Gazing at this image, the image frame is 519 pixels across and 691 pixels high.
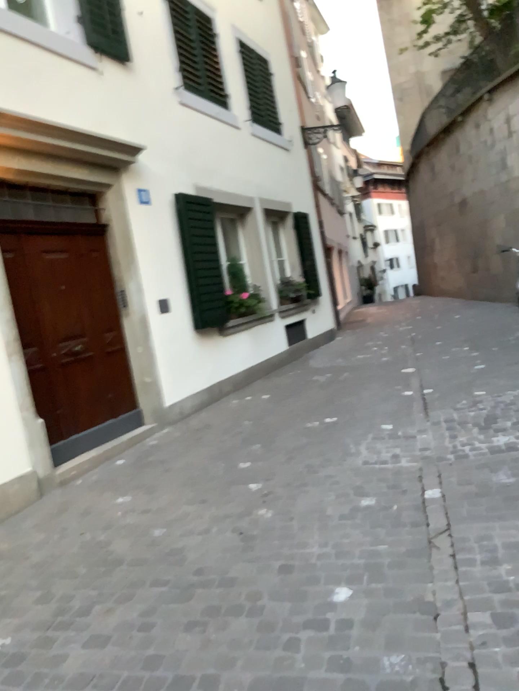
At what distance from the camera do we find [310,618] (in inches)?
90.0

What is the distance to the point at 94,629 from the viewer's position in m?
2.41

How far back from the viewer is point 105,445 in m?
4.99

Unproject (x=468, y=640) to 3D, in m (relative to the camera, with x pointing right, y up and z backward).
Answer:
(0.74, -1.07, -2.05)

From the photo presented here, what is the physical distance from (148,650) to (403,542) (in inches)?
49.9

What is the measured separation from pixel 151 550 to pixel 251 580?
68cm

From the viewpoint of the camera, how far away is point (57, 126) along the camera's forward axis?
14.6 feet

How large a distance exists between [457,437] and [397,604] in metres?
2.07

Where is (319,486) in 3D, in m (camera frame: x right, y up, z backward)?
(0.38, -0.94, -3.66)

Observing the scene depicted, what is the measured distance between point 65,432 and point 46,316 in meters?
0.96

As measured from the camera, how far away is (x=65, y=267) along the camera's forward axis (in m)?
4.86

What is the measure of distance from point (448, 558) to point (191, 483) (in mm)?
1908

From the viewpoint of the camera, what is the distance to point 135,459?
462 cm

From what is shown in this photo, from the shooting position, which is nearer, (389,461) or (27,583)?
(27,583)

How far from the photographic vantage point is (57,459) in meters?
4.61

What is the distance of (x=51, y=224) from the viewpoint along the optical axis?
4773 millimetres

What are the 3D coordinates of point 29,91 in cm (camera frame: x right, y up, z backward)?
(-175, 189, -443)

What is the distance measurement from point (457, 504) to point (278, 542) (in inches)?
38.7

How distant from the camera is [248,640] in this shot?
221 centimetres
